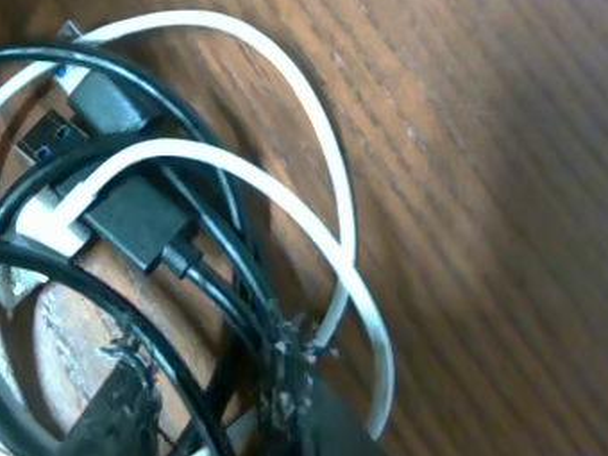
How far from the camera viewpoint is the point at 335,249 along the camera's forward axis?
0.427ft

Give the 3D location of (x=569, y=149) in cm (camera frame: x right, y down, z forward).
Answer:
(6.0, -1.9, 14.6)

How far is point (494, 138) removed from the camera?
0.14 metres

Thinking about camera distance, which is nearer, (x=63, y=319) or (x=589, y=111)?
(x=63, y=319)

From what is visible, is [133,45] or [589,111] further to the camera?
[589,111]

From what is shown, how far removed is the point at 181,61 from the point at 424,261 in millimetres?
71

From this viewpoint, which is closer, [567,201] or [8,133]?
[8,133]

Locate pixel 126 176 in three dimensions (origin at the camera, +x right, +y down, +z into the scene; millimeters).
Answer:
(-36, -10, 112)

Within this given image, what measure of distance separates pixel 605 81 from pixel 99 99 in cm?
11.7

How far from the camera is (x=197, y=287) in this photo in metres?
0.12

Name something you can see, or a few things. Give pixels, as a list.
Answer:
- white cable (342, 185)

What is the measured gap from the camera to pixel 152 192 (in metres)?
0.11

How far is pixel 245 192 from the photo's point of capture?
13.0 cm

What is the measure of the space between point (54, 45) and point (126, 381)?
0.237ft

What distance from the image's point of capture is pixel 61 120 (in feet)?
0.39

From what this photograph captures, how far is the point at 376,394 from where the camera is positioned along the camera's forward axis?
0.434 ft

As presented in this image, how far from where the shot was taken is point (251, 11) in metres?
0.13

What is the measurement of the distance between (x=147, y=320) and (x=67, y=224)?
1.00 inches
